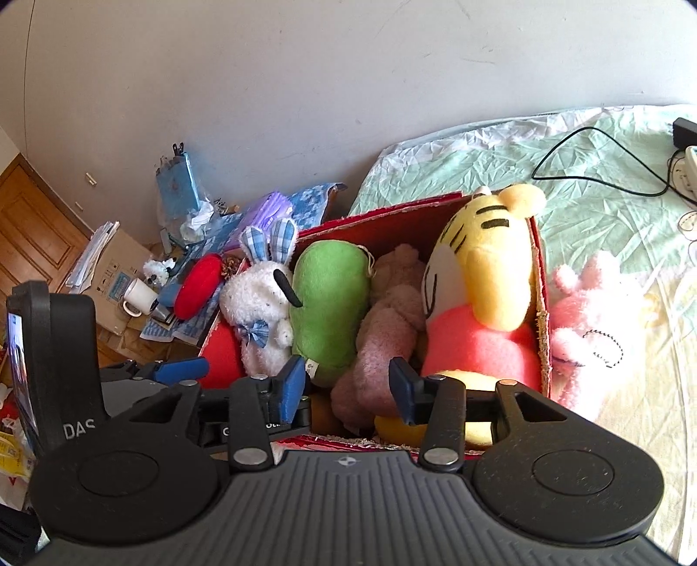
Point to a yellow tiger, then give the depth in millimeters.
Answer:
(487, 270), 148 millimeters

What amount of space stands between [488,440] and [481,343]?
5.3cm

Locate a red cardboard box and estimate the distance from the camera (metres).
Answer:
(384,217), 0.273 metres

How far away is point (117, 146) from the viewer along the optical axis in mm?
934

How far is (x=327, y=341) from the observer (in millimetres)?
262

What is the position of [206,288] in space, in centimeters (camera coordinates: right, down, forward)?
(-29.4, 1.1, 62.9)

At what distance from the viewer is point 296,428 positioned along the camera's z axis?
15.7 cm

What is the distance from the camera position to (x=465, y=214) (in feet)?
0.624

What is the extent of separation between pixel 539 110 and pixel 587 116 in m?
0.096

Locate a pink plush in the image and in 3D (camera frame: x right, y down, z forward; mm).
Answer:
[597,330], at (166, 32, 169)

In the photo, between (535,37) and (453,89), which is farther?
(453,89)

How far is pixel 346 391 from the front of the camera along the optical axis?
24.2cm

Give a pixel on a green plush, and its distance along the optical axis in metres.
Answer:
(327,300), 0.265 metres

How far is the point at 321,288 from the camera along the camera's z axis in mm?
266

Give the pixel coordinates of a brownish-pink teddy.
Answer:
[387, 322]

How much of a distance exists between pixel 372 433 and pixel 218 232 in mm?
827

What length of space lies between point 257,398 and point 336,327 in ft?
0.613

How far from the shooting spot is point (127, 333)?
1009mm

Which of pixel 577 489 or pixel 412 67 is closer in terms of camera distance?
pixel 577 489

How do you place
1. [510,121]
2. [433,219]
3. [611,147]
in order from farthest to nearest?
1. [510,121]
2. [611,147]
3. [433,219]

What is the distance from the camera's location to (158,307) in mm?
762

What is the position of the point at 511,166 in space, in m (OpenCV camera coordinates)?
(0.239, -0.171, 0.415)

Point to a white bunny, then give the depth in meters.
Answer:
(257, 304), 0.275 meters
